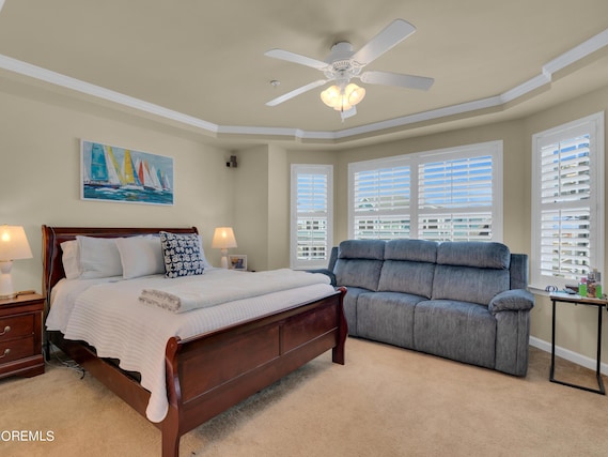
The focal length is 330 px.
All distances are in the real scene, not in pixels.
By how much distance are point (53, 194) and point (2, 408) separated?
76.0 inches

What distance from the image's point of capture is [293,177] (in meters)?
5.09

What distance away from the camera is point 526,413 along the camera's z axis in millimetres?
2322

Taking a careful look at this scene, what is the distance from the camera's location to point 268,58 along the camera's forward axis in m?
2.67

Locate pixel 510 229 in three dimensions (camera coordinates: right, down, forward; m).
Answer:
(2.39, 0.01, 3.95)

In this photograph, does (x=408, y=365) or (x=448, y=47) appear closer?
(x=448, y=47)

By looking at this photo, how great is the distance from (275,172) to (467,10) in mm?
3141

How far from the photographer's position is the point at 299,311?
8.48 ft

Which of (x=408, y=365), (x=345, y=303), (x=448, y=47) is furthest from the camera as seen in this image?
(x=345, y=303)

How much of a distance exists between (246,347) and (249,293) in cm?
36

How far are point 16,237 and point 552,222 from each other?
4972 mm

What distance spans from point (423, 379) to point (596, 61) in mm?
2770

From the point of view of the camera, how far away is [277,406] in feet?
7.63

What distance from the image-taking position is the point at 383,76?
92.1 inches

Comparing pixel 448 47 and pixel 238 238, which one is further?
pixel 238 238

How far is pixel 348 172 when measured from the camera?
5134mm

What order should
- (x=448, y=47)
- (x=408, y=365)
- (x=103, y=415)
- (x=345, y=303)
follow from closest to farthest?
1. (x=103, y=415)
2. (x=448, y=47)
3. (x=408, y=365)
4. (x=345, y=303)

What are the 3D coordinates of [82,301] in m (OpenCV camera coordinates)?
(-1.70, 0.56, 2.47)

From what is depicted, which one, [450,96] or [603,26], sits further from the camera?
[450,96]

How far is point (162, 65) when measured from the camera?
2.74 metres

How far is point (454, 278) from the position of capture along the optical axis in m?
3.62

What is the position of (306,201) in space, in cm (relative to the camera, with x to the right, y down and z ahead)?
(3, -41, 513)

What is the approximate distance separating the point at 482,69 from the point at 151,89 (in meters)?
3.06
